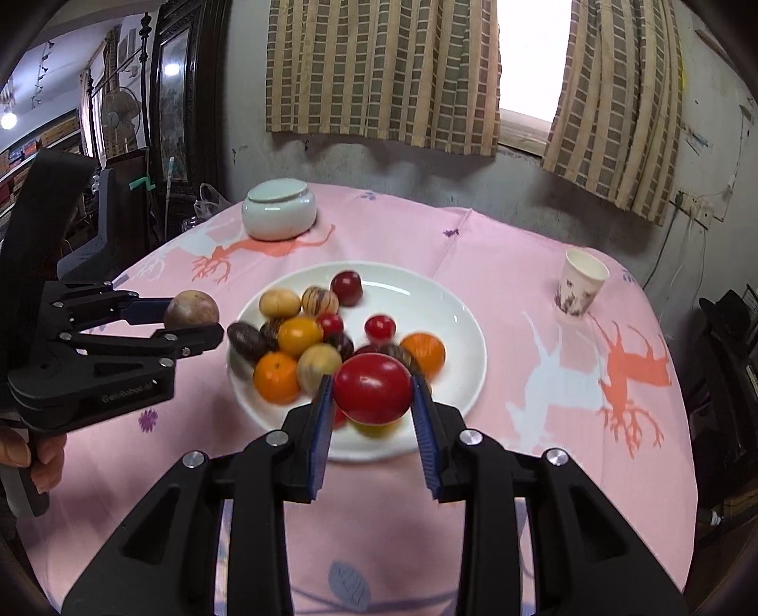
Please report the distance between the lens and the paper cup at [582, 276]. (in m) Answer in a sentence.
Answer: The paper cup at [582, 276] has a depth from the camera of 0.301 meters.
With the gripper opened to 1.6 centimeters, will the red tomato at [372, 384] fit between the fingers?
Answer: no
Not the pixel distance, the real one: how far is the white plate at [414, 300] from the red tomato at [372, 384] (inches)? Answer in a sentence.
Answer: A straight line from the white plate at [414, 300] to the red tomato at [372, 384] would be 9.9 inches long.
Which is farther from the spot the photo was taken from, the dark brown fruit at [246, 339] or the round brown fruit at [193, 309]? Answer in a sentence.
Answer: Of the dark brown fruit at [246, 339] and the round brown fruit at [193, 309], the one with the larger depth is the dark brown fruit.
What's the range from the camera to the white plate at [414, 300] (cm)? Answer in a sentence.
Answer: Along the camera's viewing axis, the white plate at [414, 300] is 35.0 centimeters out.
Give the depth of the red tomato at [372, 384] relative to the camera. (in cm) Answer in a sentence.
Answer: In camera coordinates, the red tomato at [372, 384] has a depth of 10.6 centimeters.
